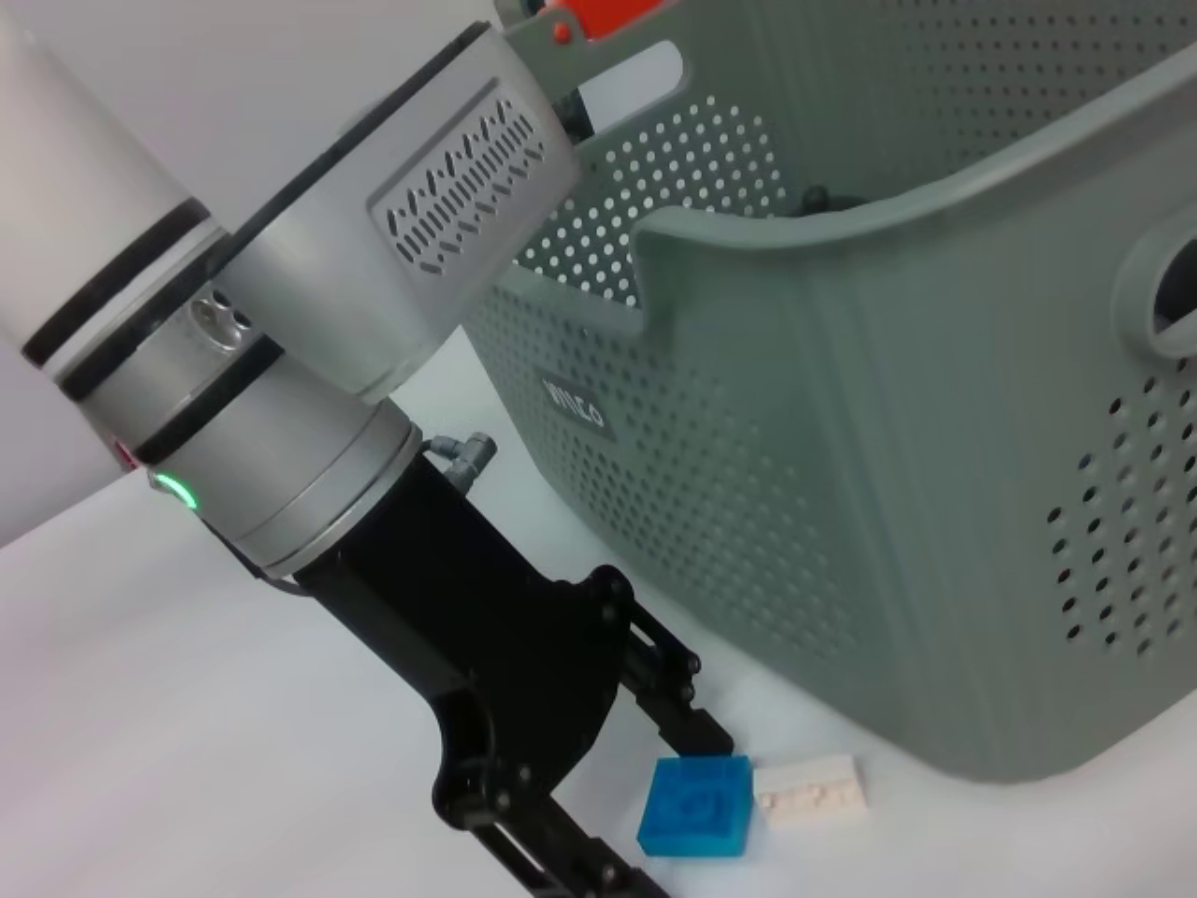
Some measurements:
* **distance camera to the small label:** 39.8 cm
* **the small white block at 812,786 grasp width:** 1.6 cm
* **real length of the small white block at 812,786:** 3.3 cm
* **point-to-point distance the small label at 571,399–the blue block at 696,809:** 14.3 cm
